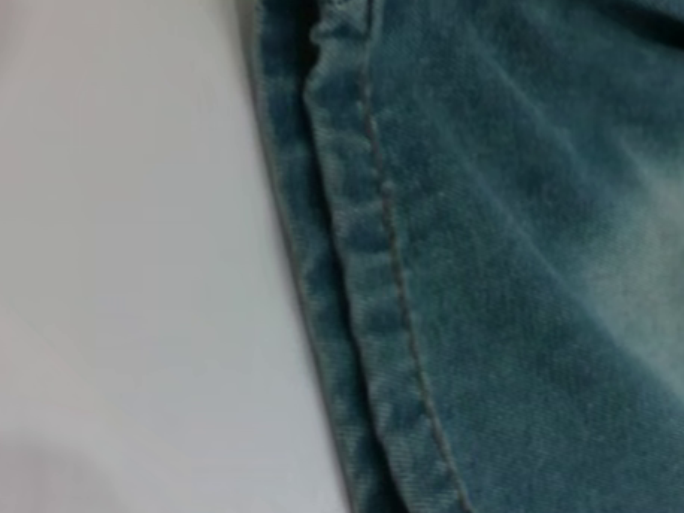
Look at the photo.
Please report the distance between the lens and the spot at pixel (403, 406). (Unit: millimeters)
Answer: About 177 millimeters
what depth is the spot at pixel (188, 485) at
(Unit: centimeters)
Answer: About 15.0 centimeters
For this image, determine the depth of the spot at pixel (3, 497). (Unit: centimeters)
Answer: About 13.2 centimeters
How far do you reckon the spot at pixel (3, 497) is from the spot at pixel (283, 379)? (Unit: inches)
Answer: About 2.0 inches
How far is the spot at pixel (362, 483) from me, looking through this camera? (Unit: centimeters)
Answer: About 17.1 centimeters
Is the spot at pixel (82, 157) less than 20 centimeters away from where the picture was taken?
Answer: Yep
